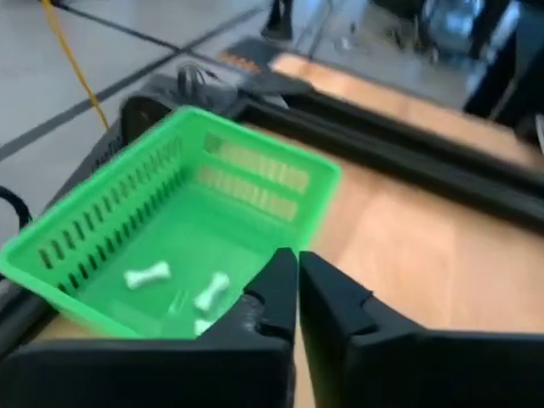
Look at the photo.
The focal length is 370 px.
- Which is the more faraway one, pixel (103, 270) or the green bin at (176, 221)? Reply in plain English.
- The green bin at (176, 221) is further away.
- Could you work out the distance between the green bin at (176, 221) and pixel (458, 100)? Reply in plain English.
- They're about 2709 millimetres apart.
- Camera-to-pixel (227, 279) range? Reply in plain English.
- That's 216 millimetres.
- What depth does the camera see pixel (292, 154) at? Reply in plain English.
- 229 millimetres, roughly.
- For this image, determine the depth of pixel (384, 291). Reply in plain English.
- 234 millimetres, roughly.
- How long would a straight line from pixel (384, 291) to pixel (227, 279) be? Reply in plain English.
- 100 millimetres
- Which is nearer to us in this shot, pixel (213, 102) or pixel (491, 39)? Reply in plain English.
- Pixel (213, 102) is closer to the camera.
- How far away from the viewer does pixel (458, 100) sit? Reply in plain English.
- Approximately 2505 millimetres.
